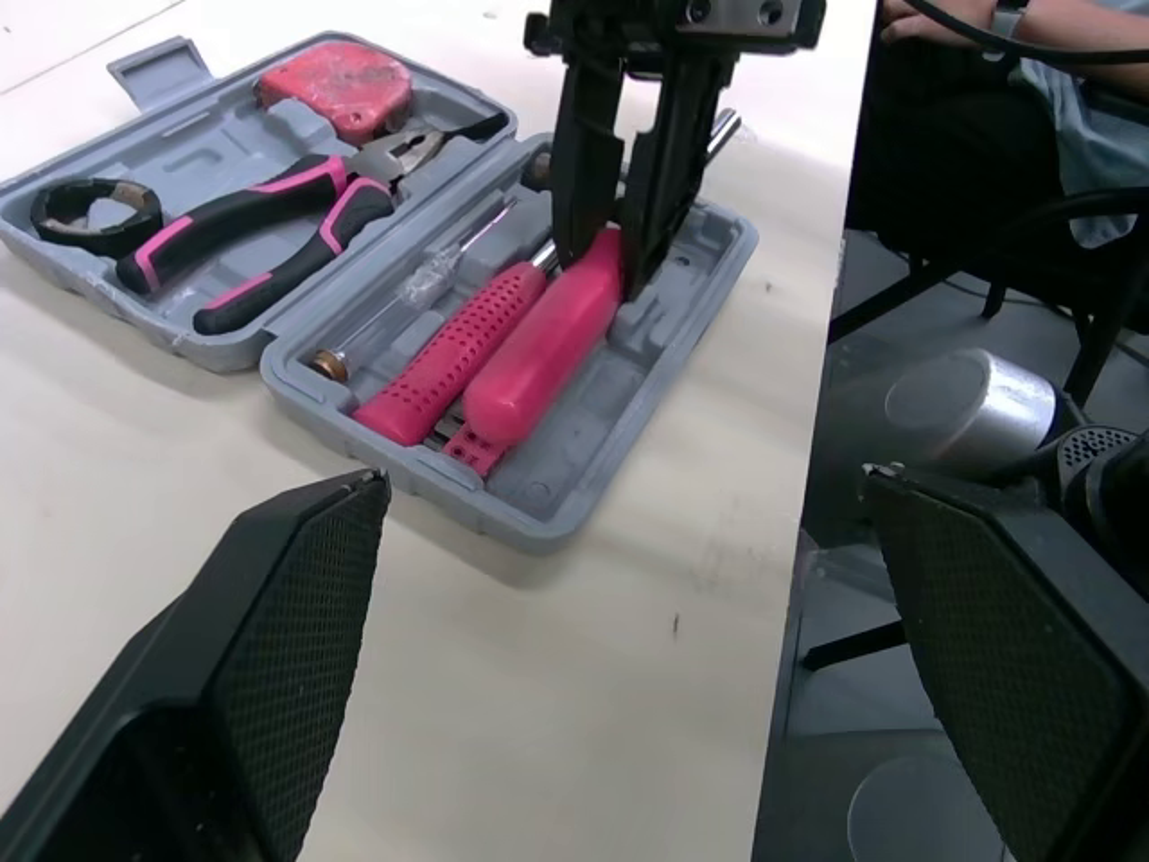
the smooth pink handle at (508, 399) width, estimated	23 millimeters.
